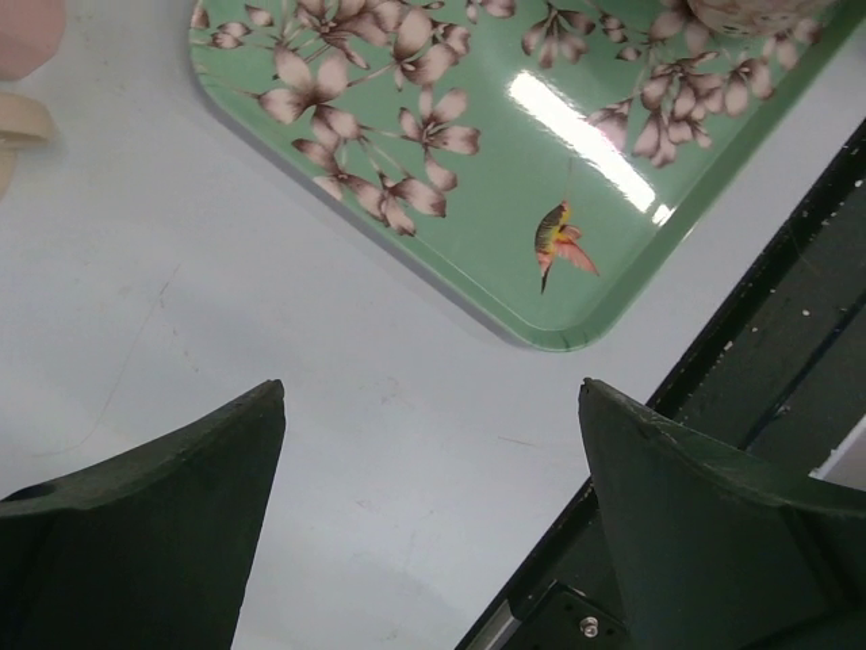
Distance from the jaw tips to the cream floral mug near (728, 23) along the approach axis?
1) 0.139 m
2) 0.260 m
2)
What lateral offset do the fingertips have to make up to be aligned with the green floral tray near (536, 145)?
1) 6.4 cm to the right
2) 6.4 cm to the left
1)
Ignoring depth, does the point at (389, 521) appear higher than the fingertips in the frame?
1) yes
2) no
2)
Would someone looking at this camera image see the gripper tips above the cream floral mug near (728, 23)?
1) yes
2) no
2)
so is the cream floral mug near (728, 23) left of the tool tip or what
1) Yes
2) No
2)
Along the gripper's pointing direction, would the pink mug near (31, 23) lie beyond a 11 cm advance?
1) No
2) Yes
2)
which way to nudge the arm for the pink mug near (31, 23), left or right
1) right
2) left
2)
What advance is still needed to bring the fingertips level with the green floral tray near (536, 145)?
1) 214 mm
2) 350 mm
1)
